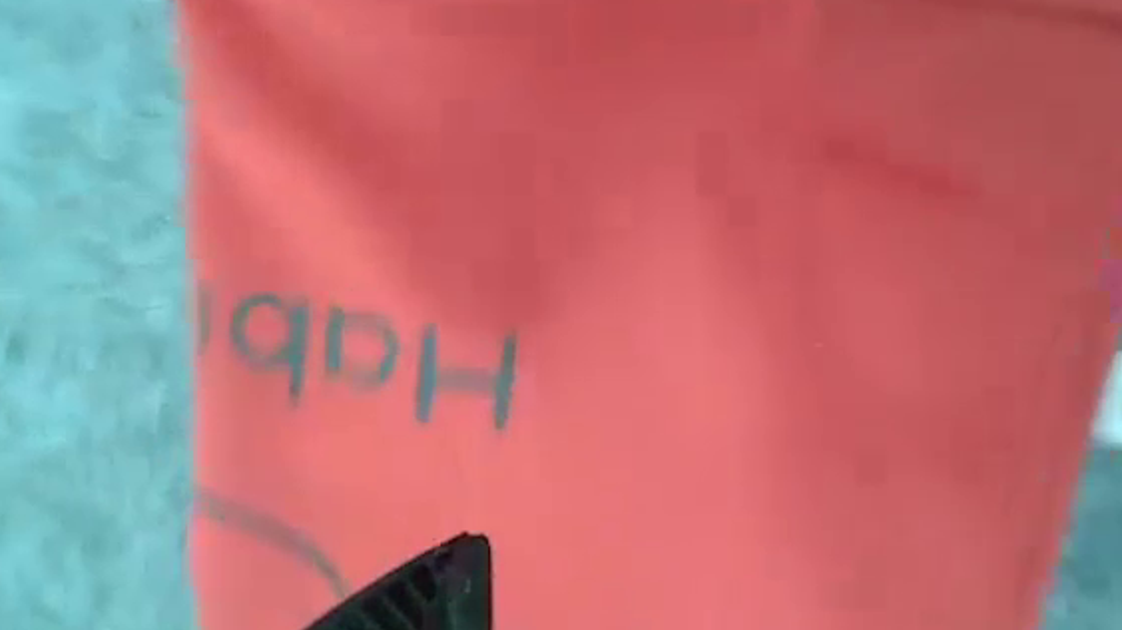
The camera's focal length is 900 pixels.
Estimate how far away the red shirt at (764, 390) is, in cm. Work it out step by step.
Actual span ≈ 16.8 cm
Edge pixels: (196, 390), (1101, 390)
Span in the image = 1101 - 196 = 905 px
Distance = focal length · actual span / span in the image = 900 · 16.8 / 905 = 16.7 cm
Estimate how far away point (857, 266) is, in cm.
15.6
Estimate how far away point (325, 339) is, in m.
0.17
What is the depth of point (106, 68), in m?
0.16
